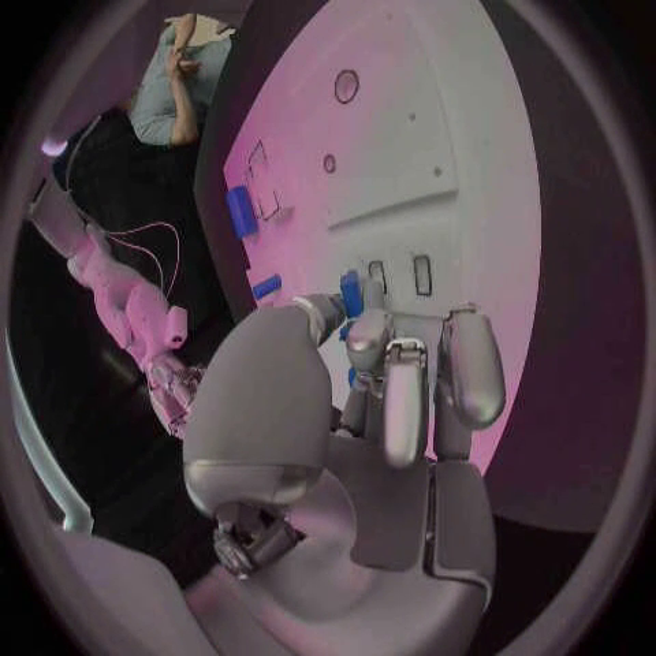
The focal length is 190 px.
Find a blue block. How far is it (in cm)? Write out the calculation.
Pixel: (242, 215)
Edge pixels: (234, 187), (248, 234)
Size in pixels = √((248 - 234)² + (234 - 187)²) = 49 px
Actual size ≈ 5.9 cm
Depth = focal length · actual size / size in pixels = 190 · 5.9 / 49 = 22.9 cm
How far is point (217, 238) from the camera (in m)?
0.40
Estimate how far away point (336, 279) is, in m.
0.17
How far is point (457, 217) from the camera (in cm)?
9.1
